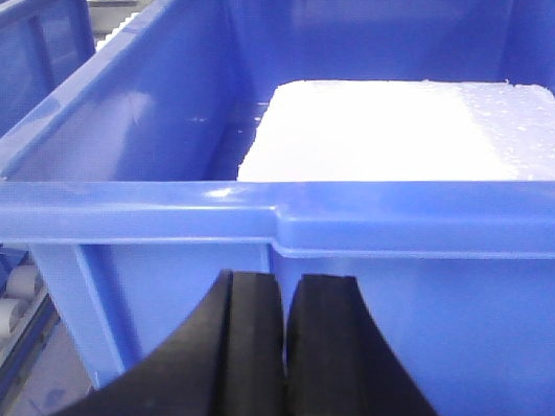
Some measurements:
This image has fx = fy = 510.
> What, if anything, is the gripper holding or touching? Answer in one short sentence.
The gripper doesn't appear to be holding anything.
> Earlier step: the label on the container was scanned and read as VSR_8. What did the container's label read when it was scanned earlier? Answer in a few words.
VSR_8
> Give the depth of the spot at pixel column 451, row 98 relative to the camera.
449 millimetres.
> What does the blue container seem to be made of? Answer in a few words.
Smooth, hard plastic
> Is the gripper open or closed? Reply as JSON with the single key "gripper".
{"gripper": "closed"}
